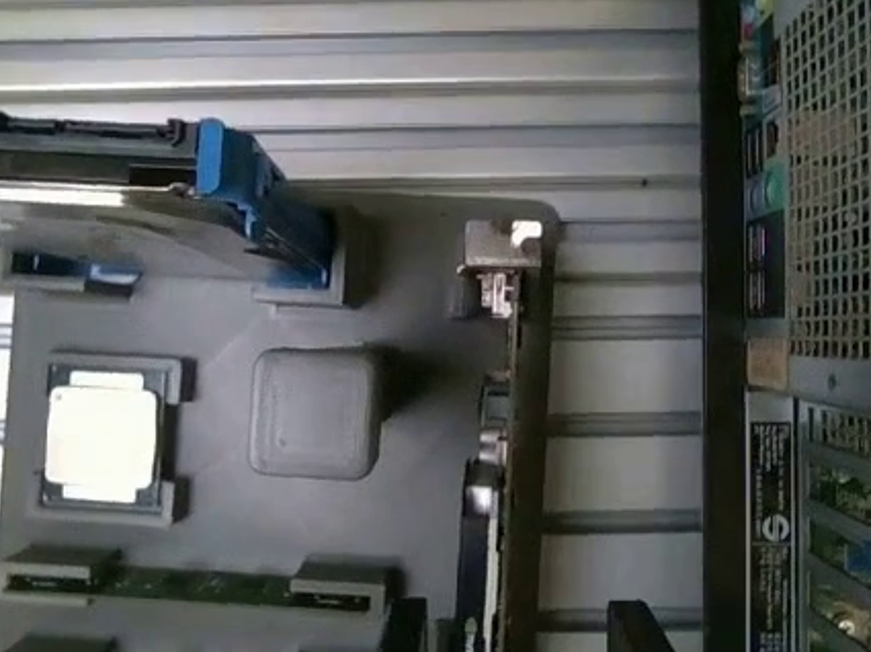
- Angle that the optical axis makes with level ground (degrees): 88 degrees
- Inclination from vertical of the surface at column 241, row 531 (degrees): 89 degrees
